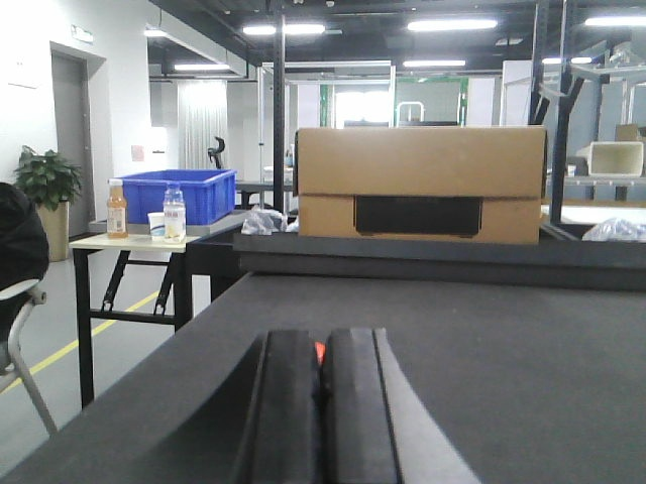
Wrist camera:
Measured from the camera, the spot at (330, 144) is 0.947m away.
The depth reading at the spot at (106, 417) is 0.477m.
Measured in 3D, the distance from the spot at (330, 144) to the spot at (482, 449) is 0.631m.
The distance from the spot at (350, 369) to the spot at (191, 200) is 1.572m.
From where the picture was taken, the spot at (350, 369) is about 0.091m away.
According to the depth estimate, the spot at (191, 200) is 1.610m from the camera.
